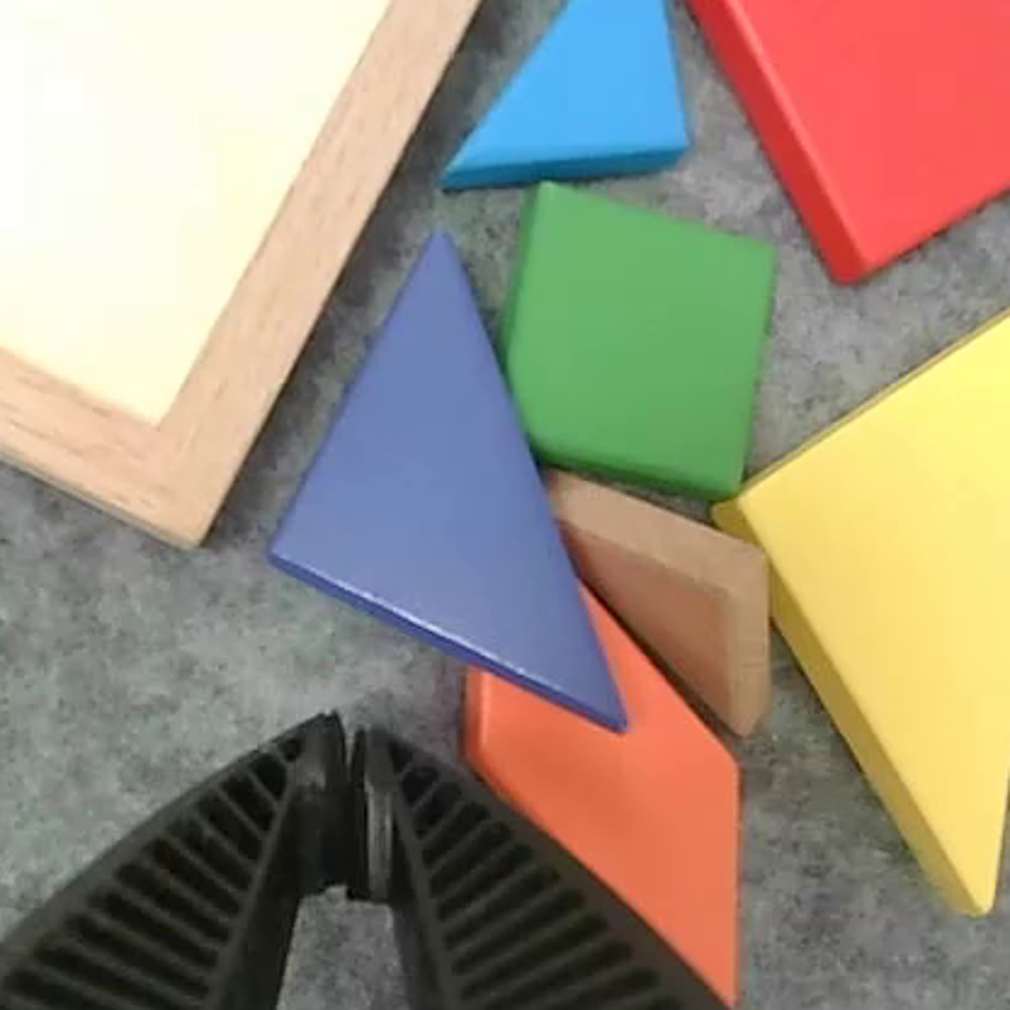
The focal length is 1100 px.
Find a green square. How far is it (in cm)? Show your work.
Pixel: (637, 324)
Edges: (608, 475), (659, 215)
Size in pixels = √((659 − 608)² + (475 − 215)²) = 265 px
Physical size ≈ 3.6 cm
Distance from the camera = focal length × physical size ÷ size in pixels = 1100 × 3.6 ÷ 265 = 14.9 cm
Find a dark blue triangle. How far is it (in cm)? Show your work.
Pixel: (421, 523)
Edges: (284, 570), (537, 478)
Size in pixels = √((537 − 284)² + (570 − 478)²) = 269 px
Physical size ≈ 3.3 cm
Distance from the camera = focal length × physical size ÷ size in pixels = 1100 × 3.3 ÷ 269 = 13.5 cm
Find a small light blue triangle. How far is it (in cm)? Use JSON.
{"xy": [593, 103], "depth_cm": 15.0}
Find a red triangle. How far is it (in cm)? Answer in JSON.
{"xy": [901, 110], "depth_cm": 16.1}
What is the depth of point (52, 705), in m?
0.13
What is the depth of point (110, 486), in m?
0.13
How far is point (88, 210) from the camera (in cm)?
13.5
